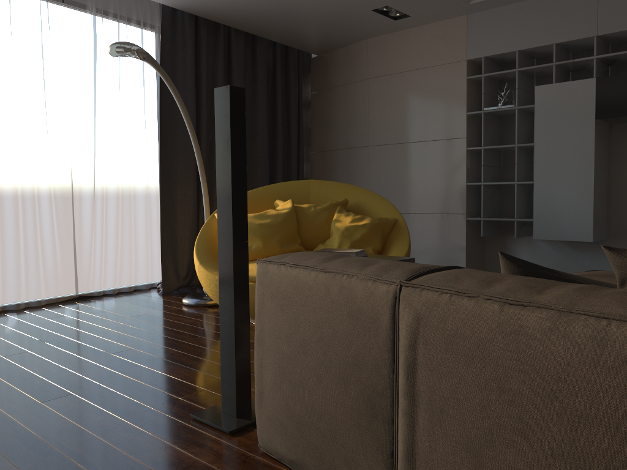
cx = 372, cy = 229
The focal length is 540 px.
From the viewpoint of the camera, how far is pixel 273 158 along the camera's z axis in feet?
19.7

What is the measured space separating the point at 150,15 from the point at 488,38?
10.2 feet

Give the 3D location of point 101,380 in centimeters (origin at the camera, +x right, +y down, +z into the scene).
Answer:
(-128, 71, 254)

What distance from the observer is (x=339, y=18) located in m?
4.95

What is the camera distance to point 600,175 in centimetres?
437

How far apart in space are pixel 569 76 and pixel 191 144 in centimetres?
341

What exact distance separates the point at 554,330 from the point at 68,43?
15.7 feet

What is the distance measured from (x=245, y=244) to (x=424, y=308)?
1.07 m

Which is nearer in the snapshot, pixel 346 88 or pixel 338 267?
pixel 338 267

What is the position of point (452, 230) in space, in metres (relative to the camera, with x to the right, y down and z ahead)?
(0.75, 0.01, 5.05)

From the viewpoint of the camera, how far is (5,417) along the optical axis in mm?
2109

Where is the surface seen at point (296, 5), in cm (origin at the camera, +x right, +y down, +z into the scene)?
(-65, -192, 461)

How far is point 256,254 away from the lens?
369cm

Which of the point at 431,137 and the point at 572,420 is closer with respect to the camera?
the point at 572,420

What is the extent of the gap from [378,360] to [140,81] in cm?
452

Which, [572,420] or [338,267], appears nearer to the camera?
[572,420]

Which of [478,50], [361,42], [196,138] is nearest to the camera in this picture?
[196,138]

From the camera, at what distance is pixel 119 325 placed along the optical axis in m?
3.65

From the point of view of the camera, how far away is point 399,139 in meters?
5.39

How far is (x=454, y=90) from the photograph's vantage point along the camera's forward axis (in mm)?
4970

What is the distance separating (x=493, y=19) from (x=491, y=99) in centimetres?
68

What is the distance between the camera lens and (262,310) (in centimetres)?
170

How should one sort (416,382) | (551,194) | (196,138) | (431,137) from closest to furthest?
(416,382) → (196,138) → (551,194) → (431,137)
